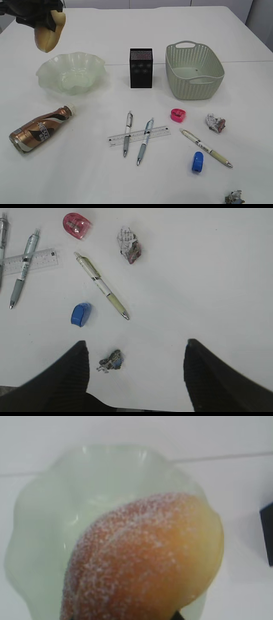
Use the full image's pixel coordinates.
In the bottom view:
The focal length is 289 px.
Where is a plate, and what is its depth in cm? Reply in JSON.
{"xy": [32, 551], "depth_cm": 30.4}
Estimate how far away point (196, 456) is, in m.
0.380
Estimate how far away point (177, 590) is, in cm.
9.1
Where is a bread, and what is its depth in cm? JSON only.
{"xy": [138, 586], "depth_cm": 8.6}
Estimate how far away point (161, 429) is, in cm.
38.4
